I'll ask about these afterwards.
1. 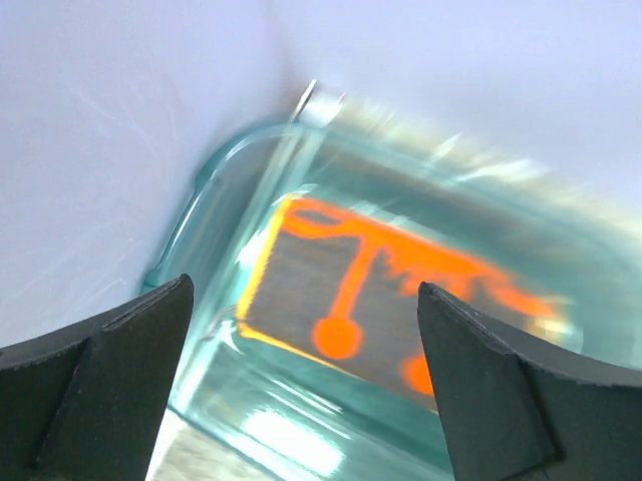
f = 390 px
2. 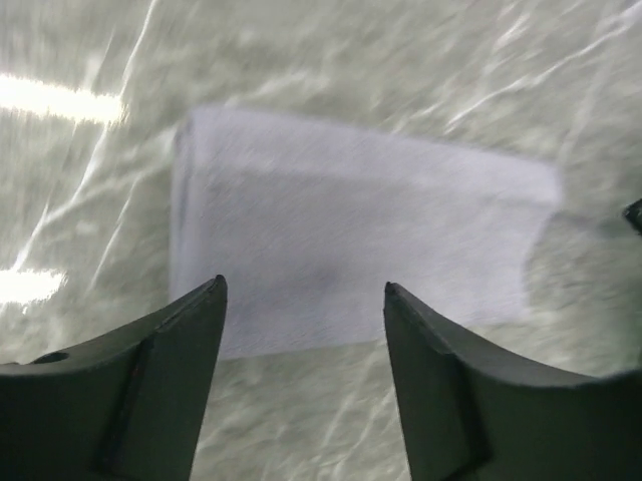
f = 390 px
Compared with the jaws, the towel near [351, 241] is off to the right.
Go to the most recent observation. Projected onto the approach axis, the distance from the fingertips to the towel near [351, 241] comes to three inches.
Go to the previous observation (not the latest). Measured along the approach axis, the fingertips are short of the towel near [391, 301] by four inches.
